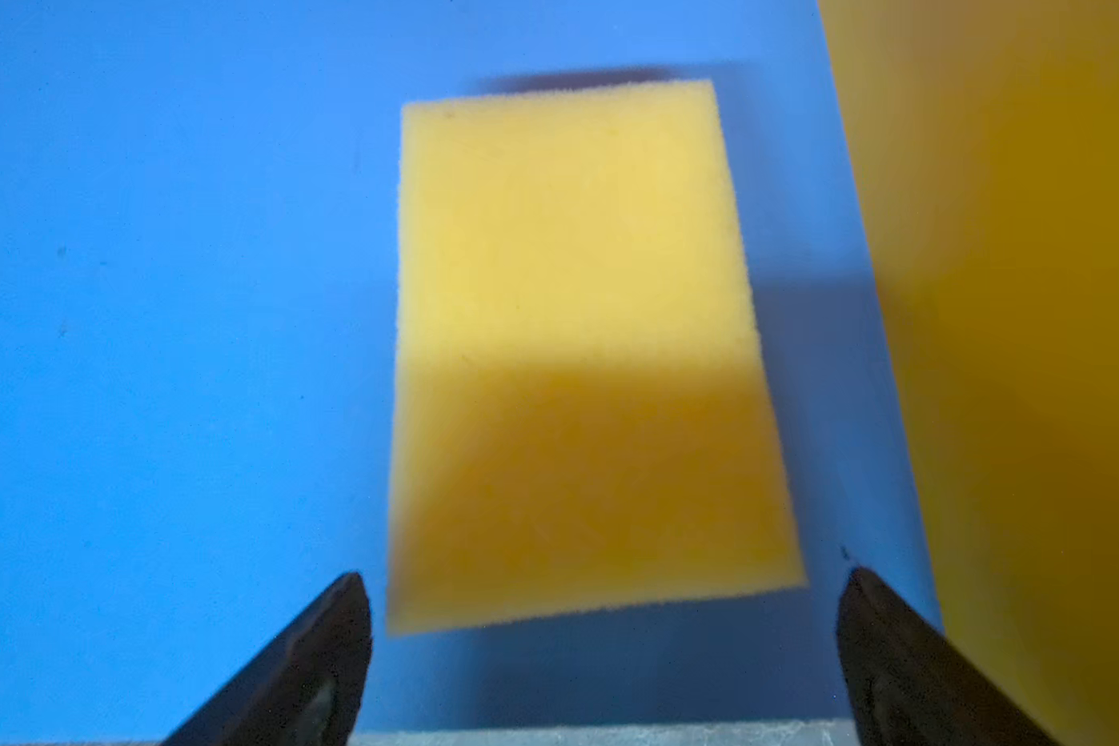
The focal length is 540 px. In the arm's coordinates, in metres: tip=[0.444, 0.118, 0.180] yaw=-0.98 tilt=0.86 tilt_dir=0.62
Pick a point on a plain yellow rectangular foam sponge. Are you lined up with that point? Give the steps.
Plain yellow rectangular foam sponge: pixel (592, 483)
Spot straight below the gripper: (599, 610)
Gap right in the image: about -0.001 m
Gap up in the image: about 0.020 m
Image right, in the arm's axes = (cos(yaw), sin(yaw)) = (cos(-0.98), sin(-0.98)) = (0.557, -0.830)
Image up, in the arm's axes = (-sin(yaw), cos(yaw)) = (0.830, 0.557)
Move = gap right * image right + gap up * image up = -0.001 * (0.557, -0.830) + 0.020 * (0.830, 0.557) = (0.016, 0.012) m
Target = tip + move = (0.444, 0.118) + (0.016, 0.012) = (0.460, 0.130) m
Distance to move = sqrt(0.016^2 + 0.012^2) = 0.02000 m
Lined up (within 0.02 m)? 0.02000 >= 0.02, so no
